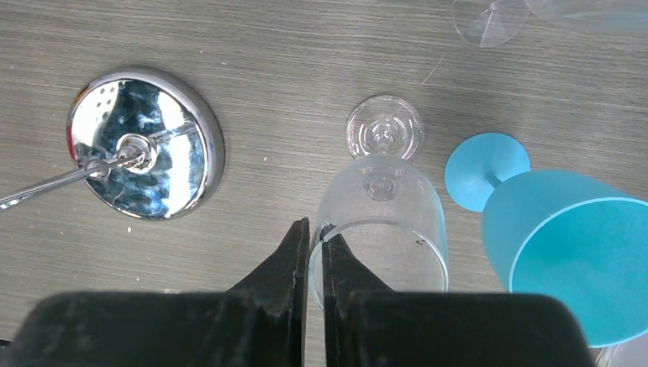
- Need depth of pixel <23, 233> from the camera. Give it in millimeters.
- The camera is 401 mm from pixel <23, 233>.
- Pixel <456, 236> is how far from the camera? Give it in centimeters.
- Its depth is about 35 cm.
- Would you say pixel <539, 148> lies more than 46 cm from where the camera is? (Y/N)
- N
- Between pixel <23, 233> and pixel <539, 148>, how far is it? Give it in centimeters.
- Estimated: 54 cm.
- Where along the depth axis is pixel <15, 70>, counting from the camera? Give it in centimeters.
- Roughly 34 cm from the viewpoint.
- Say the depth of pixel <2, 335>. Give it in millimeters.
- About 456 mm from the camera.
